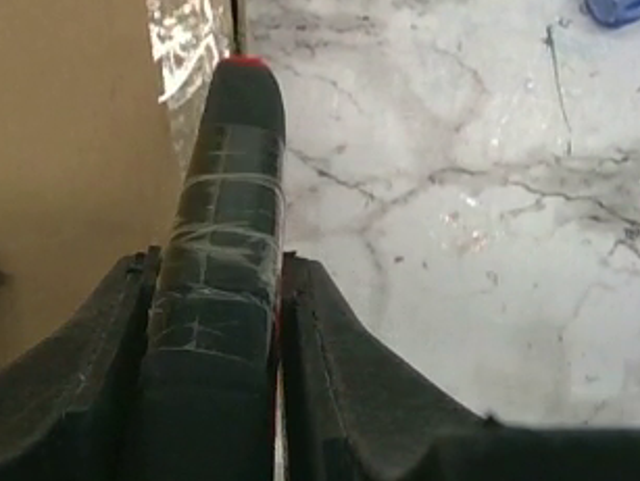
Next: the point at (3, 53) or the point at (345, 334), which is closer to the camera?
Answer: the point at (345, 334)
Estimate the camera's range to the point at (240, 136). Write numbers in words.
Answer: fourteen centimetres
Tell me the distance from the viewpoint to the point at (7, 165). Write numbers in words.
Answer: twenty-one centimetres
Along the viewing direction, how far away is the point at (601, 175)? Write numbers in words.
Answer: twenty-nine centimetres
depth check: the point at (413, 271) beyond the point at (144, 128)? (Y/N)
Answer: Y
